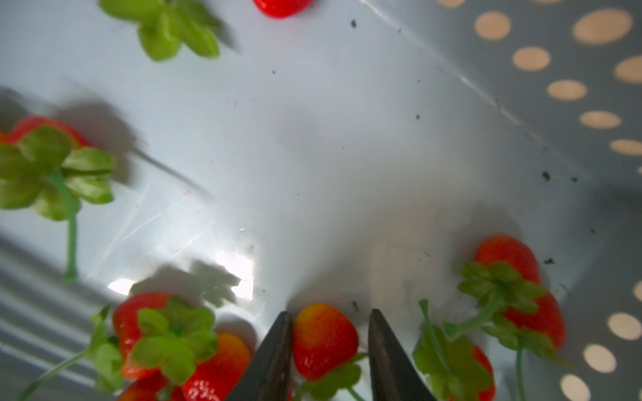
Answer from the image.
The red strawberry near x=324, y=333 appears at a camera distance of 8.4cm.
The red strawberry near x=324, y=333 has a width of 2.4cm.
